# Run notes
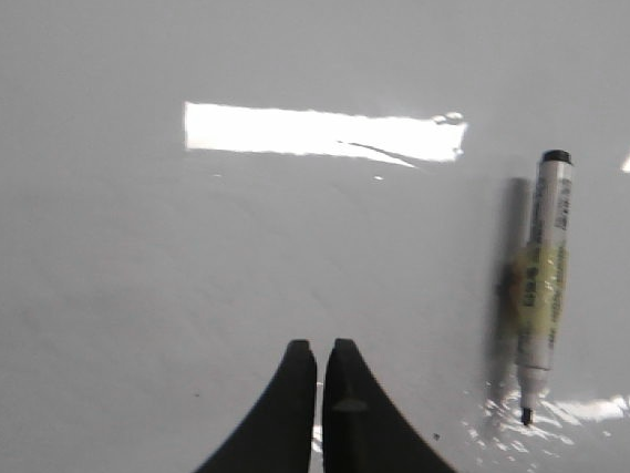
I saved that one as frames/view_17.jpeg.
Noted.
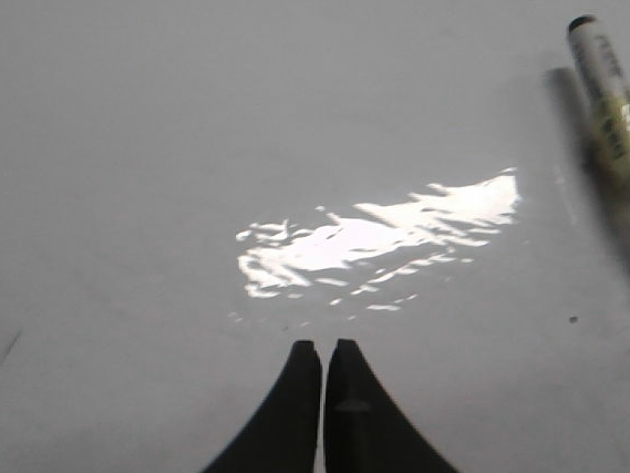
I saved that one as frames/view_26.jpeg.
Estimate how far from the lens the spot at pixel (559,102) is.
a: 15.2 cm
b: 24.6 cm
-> b
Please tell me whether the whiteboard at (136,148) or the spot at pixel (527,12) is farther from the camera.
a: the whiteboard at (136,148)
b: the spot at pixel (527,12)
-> b
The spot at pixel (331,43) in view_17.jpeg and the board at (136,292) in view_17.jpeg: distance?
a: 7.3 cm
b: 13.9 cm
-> b
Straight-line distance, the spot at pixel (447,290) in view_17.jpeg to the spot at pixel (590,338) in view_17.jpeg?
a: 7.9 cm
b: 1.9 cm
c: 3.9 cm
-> a
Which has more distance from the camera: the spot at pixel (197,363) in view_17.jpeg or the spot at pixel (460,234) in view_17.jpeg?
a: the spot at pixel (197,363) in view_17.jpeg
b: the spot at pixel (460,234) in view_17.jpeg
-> b
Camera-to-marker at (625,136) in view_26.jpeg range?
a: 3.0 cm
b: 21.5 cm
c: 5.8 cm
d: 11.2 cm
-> b
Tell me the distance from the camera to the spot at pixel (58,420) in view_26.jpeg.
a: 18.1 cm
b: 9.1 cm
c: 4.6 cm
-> a
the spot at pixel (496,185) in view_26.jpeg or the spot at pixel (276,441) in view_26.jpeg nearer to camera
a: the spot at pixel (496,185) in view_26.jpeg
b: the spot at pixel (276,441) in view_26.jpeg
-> b
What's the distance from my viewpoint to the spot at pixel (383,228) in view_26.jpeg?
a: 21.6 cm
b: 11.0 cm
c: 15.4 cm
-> a
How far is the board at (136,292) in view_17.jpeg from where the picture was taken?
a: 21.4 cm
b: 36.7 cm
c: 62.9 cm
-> a
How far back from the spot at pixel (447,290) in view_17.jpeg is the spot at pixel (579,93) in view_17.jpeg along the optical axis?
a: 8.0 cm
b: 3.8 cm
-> b
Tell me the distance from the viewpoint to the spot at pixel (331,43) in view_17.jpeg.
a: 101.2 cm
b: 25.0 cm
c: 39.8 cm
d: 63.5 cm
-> b
